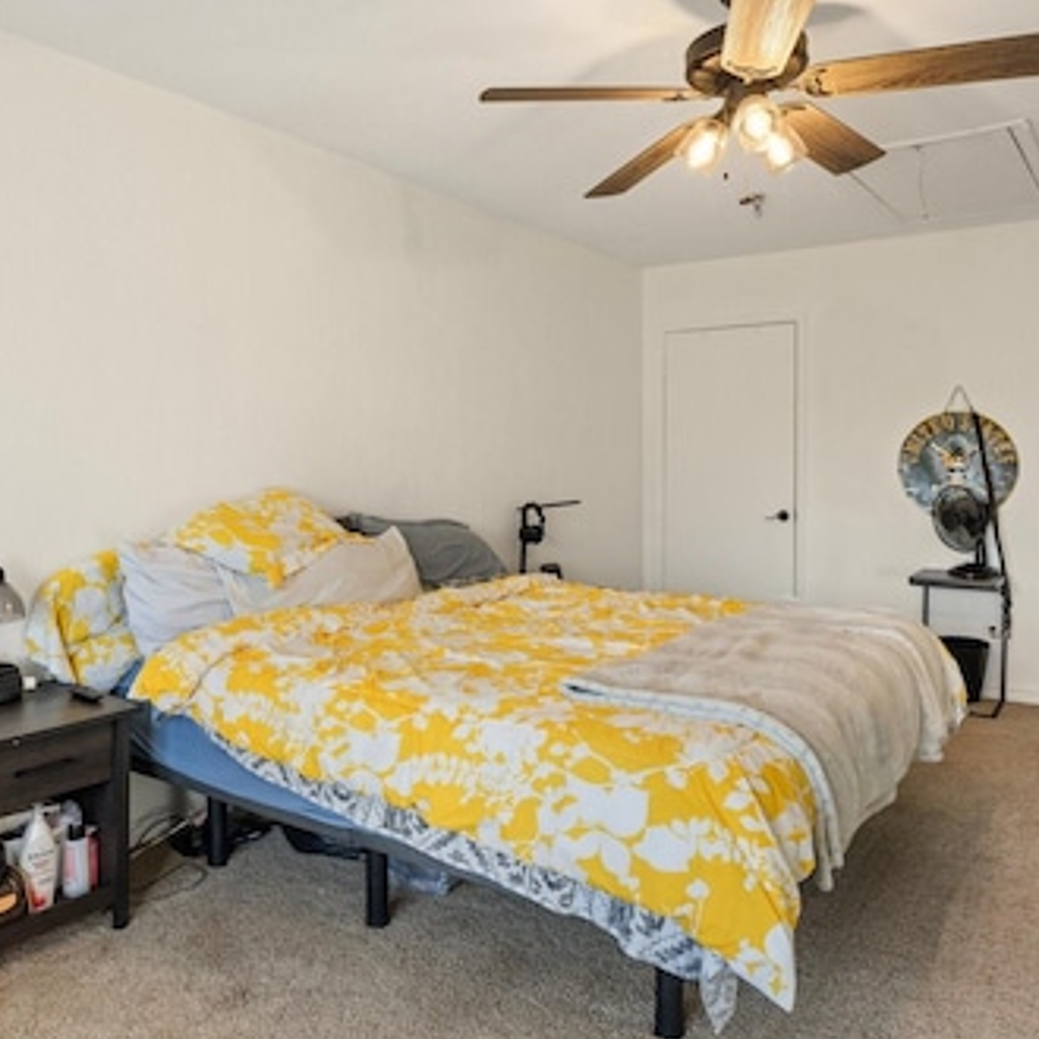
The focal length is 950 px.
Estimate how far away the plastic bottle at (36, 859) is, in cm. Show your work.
Edges: (39, 806), (38, 912)
Real span ≈ 26.6 cm
Apparent span = √((39 - 38)² + (912 - 806)²) = 106 px
Depth = focal length × real span / apparent span = 950 × 26.6 / 106 = 238.4 cm
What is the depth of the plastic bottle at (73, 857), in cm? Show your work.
Edges: (72, 824), (75, 898)
Real span ≈ 19.1 cm
Apparent span = √((75 - 72)² + (898 - 824)²) = 74 px
Depth = focal length × real span / apparent span = 950 × 19.1 / 74 = 245.2 cm
